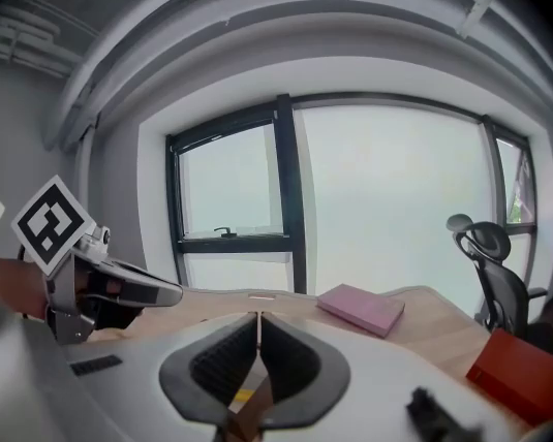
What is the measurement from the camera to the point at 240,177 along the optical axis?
100.6 centimetres

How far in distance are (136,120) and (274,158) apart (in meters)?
1.035

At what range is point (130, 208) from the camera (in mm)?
784

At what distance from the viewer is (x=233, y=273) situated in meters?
1.035

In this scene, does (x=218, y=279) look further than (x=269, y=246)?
Yes

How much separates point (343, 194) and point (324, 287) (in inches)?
23.17

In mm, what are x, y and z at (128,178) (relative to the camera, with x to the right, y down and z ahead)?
(-988, -320, 785)

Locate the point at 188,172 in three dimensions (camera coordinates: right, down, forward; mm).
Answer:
(-670, -386, 1083)

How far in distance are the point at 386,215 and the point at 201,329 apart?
1.061 meters

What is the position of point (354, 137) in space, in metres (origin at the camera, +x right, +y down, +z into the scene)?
(0.480, -0.514, 0.876)

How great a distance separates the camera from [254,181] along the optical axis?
99.0 cm

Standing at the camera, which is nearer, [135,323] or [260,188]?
[135,323]

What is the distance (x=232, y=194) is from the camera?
40.33 inches

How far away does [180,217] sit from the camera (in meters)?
1.067

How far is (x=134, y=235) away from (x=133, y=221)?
0.097 meters

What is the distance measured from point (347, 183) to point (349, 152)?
0.192m

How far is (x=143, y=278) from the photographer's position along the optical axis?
0.123 meters

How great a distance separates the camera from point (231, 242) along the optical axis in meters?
0.988

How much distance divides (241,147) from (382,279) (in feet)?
4.127

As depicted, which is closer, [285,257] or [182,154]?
[285,257]

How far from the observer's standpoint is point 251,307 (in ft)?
1.632
